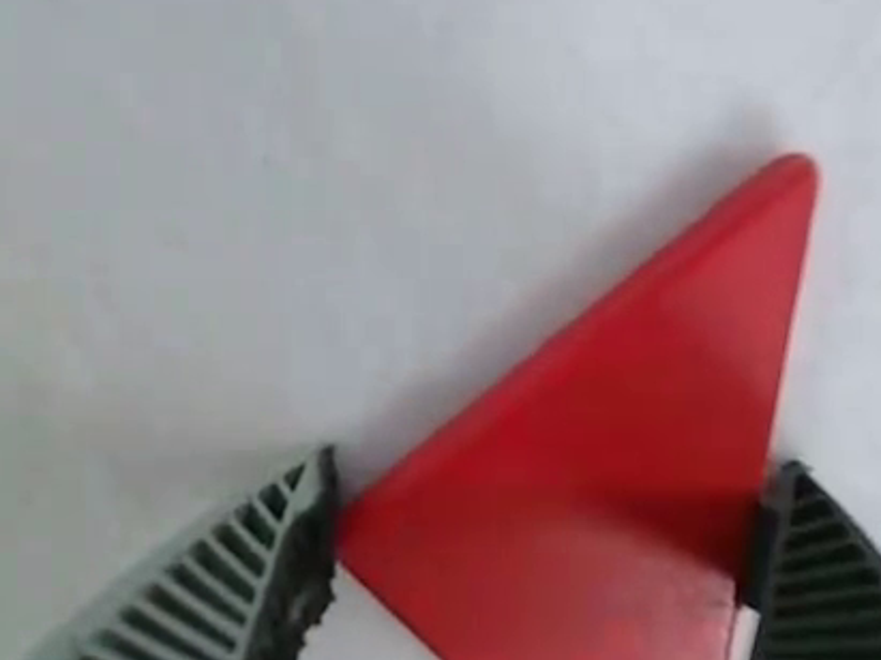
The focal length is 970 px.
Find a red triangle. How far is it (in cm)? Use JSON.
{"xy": [558, 538], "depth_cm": 11.8}
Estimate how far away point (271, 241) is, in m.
0.109
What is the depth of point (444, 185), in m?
0.106
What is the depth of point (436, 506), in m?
0.116
